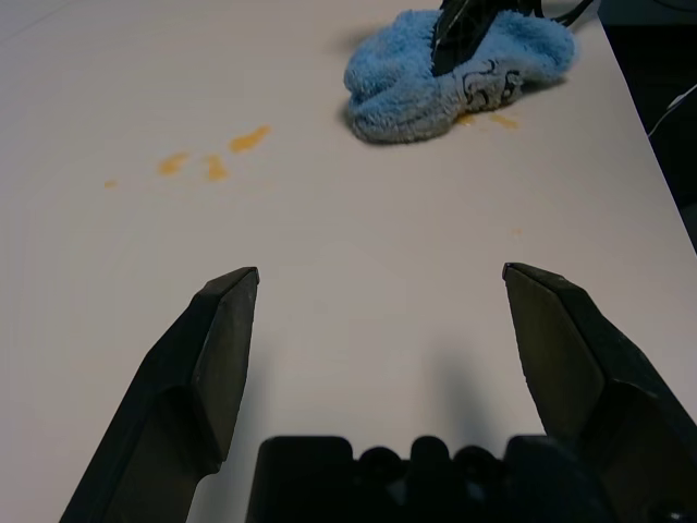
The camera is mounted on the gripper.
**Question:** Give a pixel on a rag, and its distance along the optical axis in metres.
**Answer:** 414,93, 0.266 m

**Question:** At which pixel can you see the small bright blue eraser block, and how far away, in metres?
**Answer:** No small bright blue eraser block in view, so I can't say.

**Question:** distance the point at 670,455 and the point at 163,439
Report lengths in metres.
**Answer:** Approximately 0.085 m.

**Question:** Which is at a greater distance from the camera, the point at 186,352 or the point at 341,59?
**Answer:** the point at 341,59

